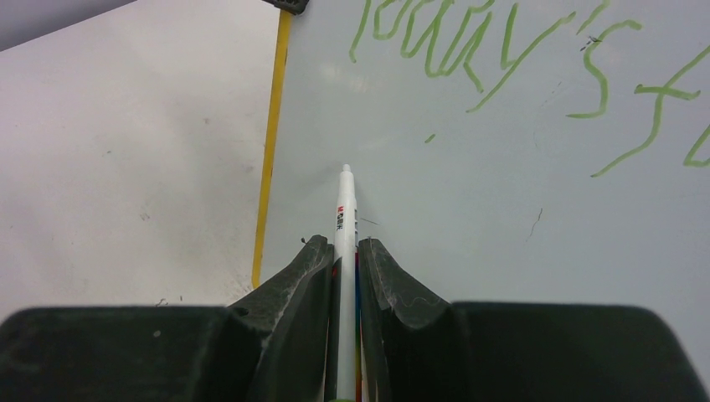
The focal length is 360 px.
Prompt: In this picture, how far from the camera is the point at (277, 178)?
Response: The point at (277, 178) lies at roughly 22.5 cm from the camera.

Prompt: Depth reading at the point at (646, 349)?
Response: The camera is separated from the point at (646, 349) by 3.0 cm.

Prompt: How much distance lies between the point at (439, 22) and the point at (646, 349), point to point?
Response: The actual distance between the point at (439, 22) and the point at (646, 349) is close to 16.3 cm.

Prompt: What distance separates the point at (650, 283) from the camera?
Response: The scene depth at the point at (650, 283) is 19.4 cm.

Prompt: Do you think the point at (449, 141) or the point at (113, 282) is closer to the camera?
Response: Of the point at (449, 141) and the point at (113, 282), the one in front from the camera's view is the point at (449, 141).

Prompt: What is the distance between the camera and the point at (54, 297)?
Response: The range from the camera to the point at (54, 297) is 28.7 cm.

